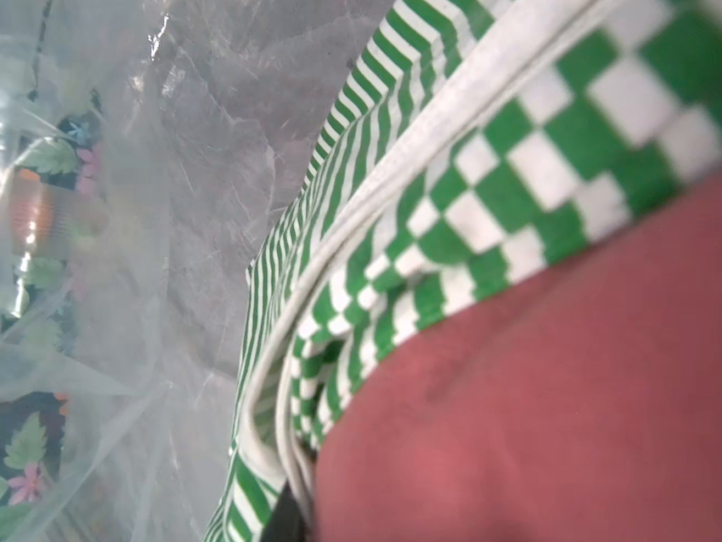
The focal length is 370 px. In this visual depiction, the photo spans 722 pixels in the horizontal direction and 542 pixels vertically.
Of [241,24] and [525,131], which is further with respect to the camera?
[241,24]

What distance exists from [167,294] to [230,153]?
0.146 metres

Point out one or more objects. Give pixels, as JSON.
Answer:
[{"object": "red cloth", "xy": [582, 384]}]

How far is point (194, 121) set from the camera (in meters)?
0.357

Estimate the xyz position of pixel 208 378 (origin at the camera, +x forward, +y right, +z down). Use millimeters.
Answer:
(299, -130, 85)

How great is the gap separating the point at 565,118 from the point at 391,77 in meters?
0.103

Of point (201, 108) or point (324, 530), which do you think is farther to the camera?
point (201, 108)

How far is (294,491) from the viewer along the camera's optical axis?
3.25 inches

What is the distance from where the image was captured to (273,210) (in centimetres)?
27.8

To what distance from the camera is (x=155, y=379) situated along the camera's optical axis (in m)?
0.347

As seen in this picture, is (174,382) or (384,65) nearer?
(384,65)

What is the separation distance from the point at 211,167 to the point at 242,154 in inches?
1.75

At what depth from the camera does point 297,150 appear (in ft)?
0.892

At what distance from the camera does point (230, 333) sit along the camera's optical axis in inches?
11.39

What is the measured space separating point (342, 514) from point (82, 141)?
2.254 feet

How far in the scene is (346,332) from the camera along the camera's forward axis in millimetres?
82

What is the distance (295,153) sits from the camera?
10.73 inches

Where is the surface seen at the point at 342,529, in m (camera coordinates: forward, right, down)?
(0.065, -0.004, 0.043)
